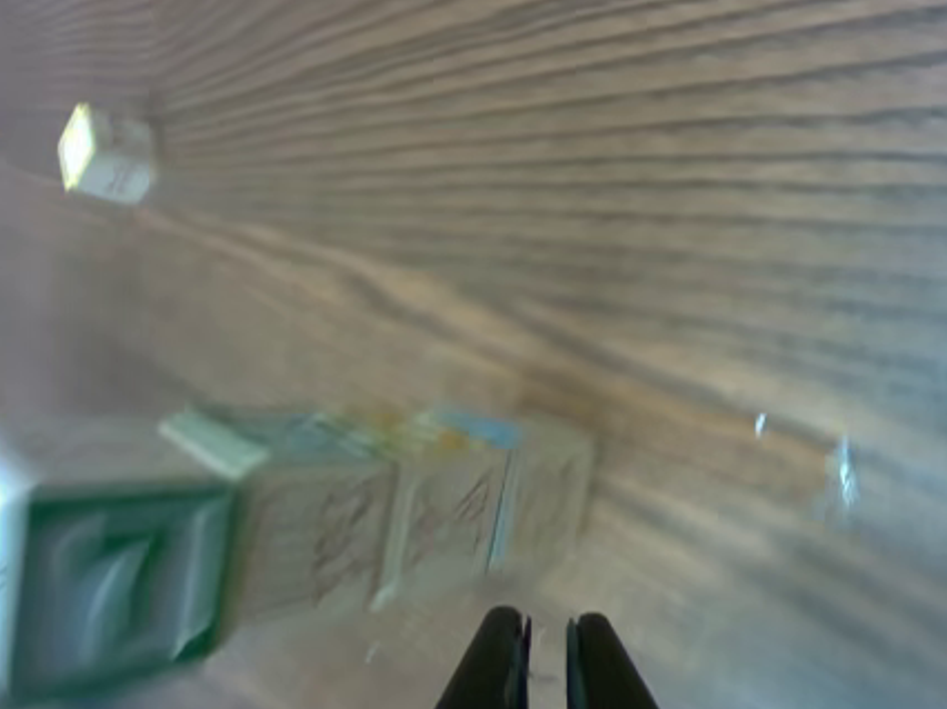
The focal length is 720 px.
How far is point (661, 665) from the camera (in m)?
0.165
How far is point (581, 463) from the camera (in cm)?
17.4
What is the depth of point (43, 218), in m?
0.449
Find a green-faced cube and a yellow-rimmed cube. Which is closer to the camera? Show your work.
Green-faced cube: at (70, 543), depth: about 8.9 cm
Yellow-rimmed cube: at (110, 143), depth: about 32.6 cm
Compare the depths: 8.9 < 32.6
Closer to the camera: green-faced cube
